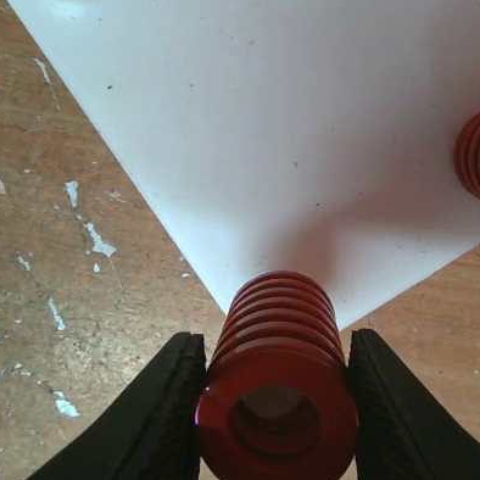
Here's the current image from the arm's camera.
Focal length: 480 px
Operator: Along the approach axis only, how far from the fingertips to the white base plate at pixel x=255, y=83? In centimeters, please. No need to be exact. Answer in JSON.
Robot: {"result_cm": 7}
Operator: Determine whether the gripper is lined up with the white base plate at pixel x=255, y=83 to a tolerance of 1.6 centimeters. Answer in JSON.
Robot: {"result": false}
